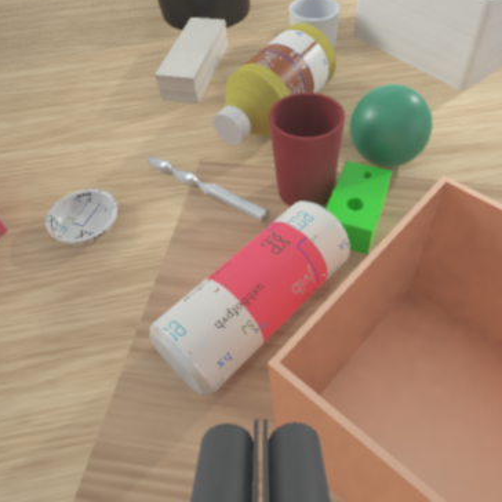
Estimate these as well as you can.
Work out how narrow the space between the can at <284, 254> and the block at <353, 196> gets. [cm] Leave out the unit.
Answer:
0.6
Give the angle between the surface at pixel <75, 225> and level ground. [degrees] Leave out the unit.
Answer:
0
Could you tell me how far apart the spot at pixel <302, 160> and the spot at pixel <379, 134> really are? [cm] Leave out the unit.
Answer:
7.1
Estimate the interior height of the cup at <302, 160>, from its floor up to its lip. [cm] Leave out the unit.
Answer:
7.0
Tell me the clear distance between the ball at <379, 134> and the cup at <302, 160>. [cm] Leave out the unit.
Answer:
2.2
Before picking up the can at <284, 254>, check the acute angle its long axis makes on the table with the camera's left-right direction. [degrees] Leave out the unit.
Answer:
45
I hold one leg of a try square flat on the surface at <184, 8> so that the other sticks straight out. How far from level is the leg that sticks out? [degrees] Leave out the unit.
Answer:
4
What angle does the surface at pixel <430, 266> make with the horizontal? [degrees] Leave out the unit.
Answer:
90
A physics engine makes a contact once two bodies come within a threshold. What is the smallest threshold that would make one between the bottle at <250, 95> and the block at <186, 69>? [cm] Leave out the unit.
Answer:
4.5
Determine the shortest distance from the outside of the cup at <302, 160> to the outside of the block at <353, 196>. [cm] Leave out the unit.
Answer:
0.4
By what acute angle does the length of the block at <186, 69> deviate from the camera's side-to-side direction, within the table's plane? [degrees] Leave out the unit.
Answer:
76
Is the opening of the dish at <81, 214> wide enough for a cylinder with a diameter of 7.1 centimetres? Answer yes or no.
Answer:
no
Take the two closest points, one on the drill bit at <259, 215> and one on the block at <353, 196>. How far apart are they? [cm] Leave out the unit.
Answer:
4.5
